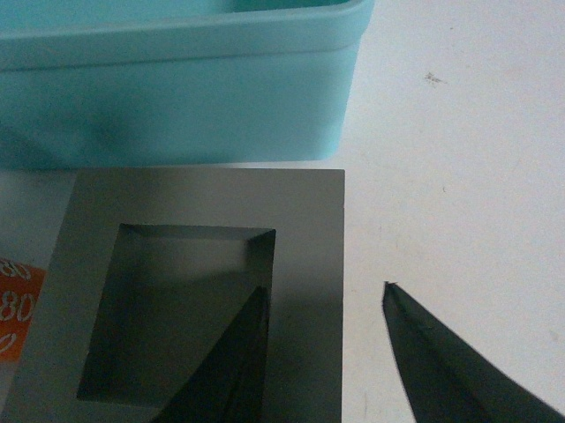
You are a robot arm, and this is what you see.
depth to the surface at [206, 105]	14.6 cm.
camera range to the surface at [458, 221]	18.2 cm.
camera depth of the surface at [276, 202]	10.5 cm.
